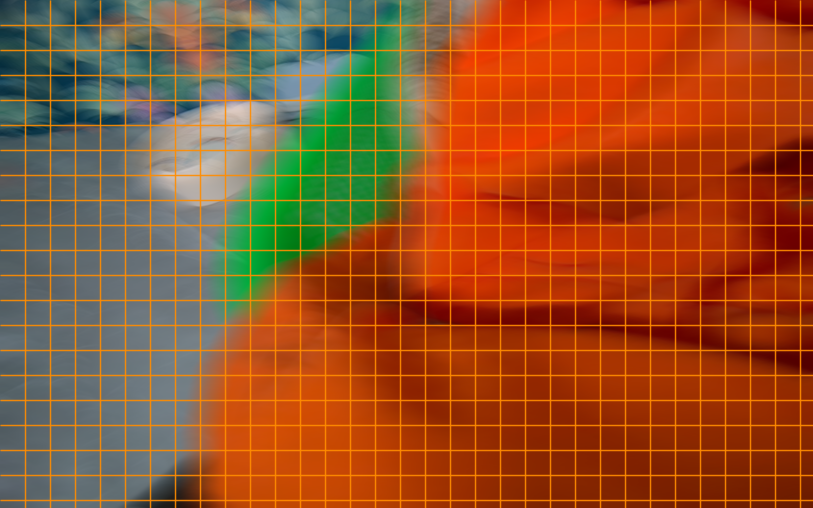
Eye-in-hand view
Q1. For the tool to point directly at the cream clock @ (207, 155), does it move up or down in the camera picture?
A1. Up.

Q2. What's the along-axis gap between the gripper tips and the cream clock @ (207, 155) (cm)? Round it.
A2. Roughly 23cm.

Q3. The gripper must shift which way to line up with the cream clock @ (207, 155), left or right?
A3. Left.

